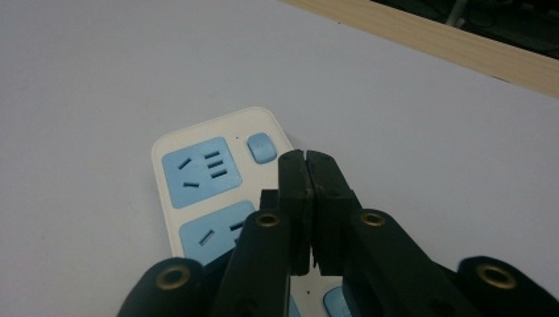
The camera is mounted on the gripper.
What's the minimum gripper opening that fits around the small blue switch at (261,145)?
1.2 centimetres

